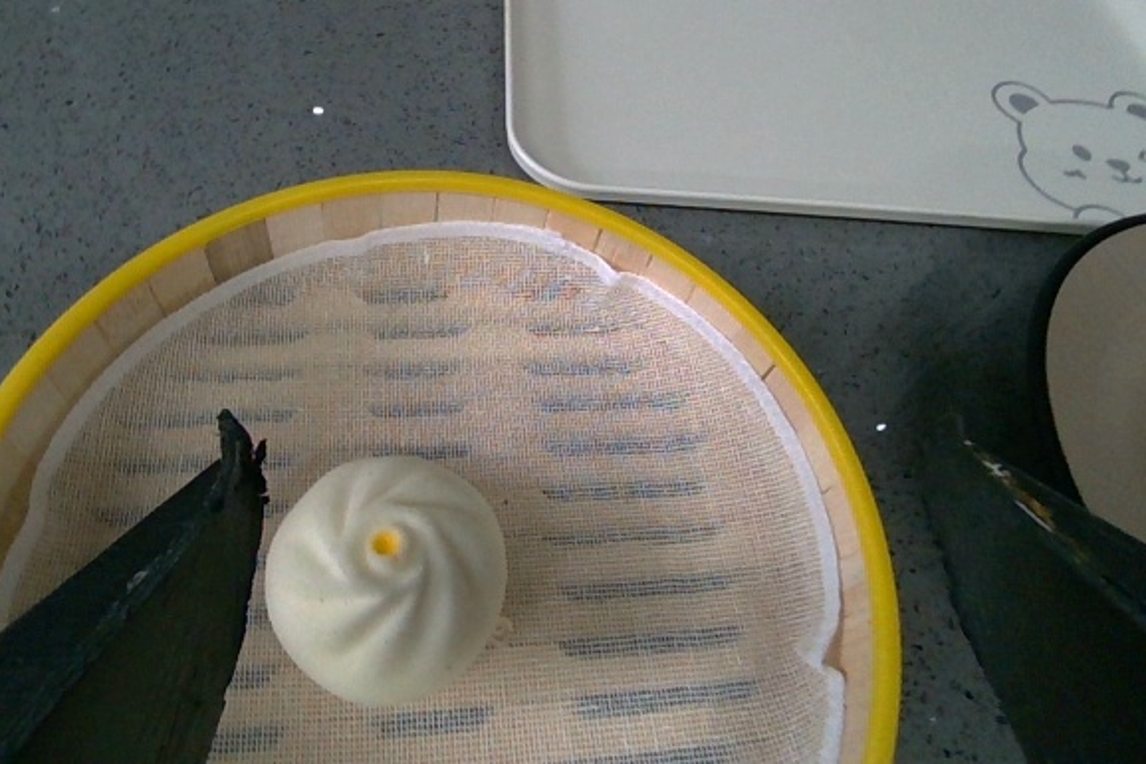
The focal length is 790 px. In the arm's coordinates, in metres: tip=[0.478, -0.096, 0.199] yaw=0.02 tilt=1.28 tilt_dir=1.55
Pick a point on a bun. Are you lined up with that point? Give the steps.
Bun: pixel (385, 576)
Where the gripper would land if lowered vertically: (471, 730)
Gap right in the image ≈ -0.024 m
Gap up in the image ≈ 0.020 m
Image right, in the arm's axes = (cos(yaw), sin(yaw)) = (cos(0.02), sin(0.02)) = (1.000, 0.020)
Image up, in the arm's axes = (-sin(yaw), cos(yaw)) = (-0.020, 1.000)
Move = gap right × image right + gap up × image up = -0.024 × (1.000, 0.020) + 0.020 × (-0.020, 1.000) = (-0.024, 0.020) m
Target = tip + move = (0.478, -0.096) + (-0.024, 0.020) = (0.454, -0.076) m
Distance to move = √((-0.024)² + 0.020²) = 0.031 m
Lined up (within 0.02 m)? 0.031 ≥ 0.02, so no
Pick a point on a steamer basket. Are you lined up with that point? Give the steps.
Steamer basket: pixel (472, 195)
Where the gripper would land if lowered vertically: (471, 730)
Gap right in the image ≈ -0.010 m
Gap up in the image ≈ 0.135 m
Image right, in the arm's axes = (cos(yaw), sin(yaw)) = (cos(0.02), sin(0.02)) = (1.000, 0.020)
Image up, in the arm's axes = (-sin(yaw), cos(yaw)) = (-0.020, 1.000)
Move = gap right × image right + gap up × image up = -0.010 × (1.000, 0.020) + 0.135 × (-0.020, 1.000) = (-0.013, 0.135) m
Target = tip + move = (0.478, -0.096) + (-0.013, 0.135) = (0.465, 0.039) m
Distance to move = √((-0.013)² + 0.135²) = 0.136 m
Lined up (within 0.02 m)? 0.136 ≥ 0.02, so no
